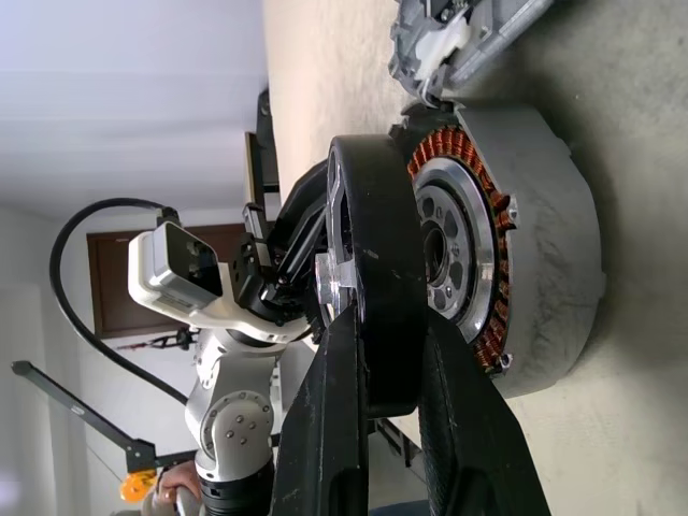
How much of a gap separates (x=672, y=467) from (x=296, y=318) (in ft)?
0.648

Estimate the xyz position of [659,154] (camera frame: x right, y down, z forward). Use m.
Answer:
(0.072, -0.023, 0.094)

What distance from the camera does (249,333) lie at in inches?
10.21

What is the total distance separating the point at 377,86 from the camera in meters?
0.261

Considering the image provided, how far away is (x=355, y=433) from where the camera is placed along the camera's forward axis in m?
0.063

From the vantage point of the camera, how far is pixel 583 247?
0.347 ft

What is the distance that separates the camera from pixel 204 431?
279mm

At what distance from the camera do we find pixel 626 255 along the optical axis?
105mm

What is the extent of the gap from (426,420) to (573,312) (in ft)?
0.194

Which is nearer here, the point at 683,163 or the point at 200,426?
the point at 683,163

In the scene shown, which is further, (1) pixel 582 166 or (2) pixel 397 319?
(1) pixel 582 166

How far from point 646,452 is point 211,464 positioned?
0.261m

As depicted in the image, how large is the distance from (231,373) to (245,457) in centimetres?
6.2

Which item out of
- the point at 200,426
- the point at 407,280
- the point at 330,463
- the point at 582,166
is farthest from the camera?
the point at 200,426

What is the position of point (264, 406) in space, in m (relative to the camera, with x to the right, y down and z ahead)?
(-0.052, 0.107, 0.300)

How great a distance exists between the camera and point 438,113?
14.4 cm

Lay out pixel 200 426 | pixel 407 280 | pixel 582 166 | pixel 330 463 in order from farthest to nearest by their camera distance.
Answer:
1. pixel 200 426
2. pixel 582 166
3. pixel 407 280
4. pixel 330 463

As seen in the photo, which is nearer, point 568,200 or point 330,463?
point 330,463

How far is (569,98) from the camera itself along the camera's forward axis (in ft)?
0.381

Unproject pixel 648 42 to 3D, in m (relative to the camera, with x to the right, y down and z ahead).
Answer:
(0.069, -0.047, 0.093)

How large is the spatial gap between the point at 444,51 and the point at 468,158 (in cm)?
3.3

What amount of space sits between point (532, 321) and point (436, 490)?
59 millimetres

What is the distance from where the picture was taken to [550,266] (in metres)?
0.105
